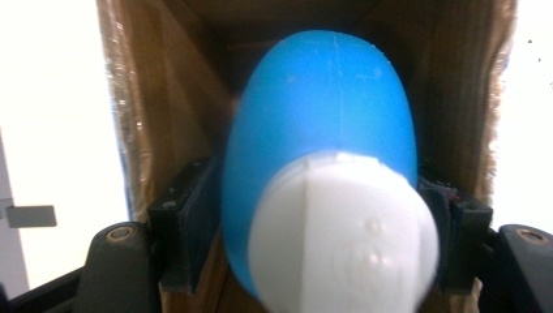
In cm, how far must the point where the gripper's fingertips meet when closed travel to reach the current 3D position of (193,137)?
4.8

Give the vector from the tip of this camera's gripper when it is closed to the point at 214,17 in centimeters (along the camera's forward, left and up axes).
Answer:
(2.3, 4.0, 7.5)

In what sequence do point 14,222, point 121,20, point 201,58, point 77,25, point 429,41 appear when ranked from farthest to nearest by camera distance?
point 14,222 → point 77,25 → point 201,58 → point 429,41 → point 121,20

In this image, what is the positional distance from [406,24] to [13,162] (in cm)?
34.2

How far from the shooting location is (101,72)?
9.62 inches

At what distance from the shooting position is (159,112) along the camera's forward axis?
0.091m

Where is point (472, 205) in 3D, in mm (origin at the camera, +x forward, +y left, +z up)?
(68, -47, -12)

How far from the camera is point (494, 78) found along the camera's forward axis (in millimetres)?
71

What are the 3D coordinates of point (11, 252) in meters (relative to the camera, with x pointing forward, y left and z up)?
(0.280, 0.265, -0.095)

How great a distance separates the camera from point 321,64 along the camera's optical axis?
0.079m

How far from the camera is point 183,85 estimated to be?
0.113 meters

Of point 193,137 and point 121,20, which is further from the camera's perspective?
point 193,137

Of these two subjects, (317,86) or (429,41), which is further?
(429,41)

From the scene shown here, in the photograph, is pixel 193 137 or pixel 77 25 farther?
pixel 77 25

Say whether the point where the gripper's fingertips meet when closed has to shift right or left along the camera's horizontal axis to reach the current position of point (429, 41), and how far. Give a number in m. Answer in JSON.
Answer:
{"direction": "right", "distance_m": 0.045}

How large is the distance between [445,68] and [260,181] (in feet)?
0.232

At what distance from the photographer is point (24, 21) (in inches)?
9.52

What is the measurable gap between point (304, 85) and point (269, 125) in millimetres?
15

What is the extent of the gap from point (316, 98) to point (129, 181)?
0.057m

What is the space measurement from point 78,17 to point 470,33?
283 mm

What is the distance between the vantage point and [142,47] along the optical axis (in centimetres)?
8.1

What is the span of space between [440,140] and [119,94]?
8.9 cm

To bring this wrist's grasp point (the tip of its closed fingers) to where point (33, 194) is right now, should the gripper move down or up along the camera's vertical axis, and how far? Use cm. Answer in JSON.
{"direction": "down", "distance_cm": 2.9}

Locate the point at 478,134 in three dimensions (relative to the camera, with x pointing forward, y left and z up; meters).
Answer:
(0.077, -0.055, 0.006)

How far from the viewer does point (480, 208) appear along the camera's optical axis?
67 mm

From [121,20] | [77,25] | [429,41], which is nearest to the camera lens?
[121,20]

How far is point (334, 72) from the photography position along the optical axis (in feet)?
0.254
